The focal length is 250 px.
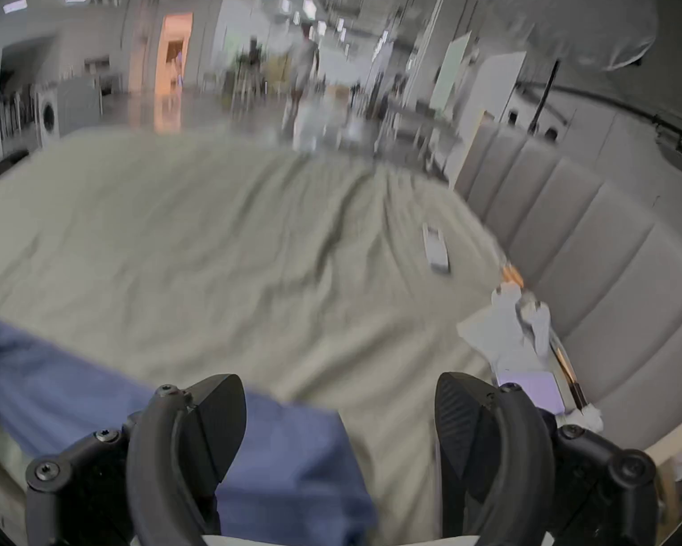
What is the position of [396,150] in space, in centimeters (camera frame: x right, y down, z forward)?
(87.2, -191.5, 362.3)

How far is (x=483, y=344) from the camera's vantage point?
1.195 feet

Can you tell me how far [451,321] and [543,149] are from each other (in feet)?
1.883

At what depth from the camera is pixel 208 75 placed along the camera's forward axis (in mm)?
4307

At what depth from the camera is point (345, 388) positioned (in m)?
0.274

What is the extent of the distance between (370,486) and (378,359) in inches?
6.25

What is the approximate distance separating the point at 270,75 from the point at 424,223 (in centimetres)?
696.1

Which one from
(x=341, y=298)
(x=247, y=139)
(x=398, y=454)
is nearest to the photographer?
(x=398, y=454)

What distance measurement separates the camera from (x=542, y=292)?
0.482 metres

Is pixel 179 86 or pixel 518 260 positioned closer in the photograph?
pixel 518 260

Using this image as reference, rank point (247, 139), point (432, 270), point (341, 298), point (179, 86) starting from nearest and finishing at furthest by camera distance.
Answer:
point (341, 298) < point (432, 270) < point (247, 139) < point (179, 86)

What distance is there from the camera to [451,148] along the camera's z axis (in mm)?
2968

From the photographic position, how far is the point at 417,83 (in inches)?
168.71

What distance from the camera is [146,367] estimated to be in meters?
0.219

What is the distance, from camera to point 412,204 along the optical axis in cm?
71.3

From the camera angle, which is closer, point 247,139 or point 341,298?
point 341,298

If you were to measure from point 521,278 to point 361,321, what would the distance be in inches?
19.34

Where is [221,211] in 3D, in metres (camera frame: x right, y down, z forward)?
(-0.238, -0.121, 0.460)

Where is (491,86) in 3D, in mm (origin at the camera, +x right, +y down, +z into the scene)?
(1699, -2096, 2004)

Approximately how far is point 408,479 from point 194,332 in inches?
11.63

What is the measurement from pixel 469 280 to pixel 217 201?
1.836ft

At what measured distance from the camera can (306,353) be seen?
29.7 cm

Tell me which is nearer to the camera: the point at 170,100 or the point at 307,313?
the point at 307,313
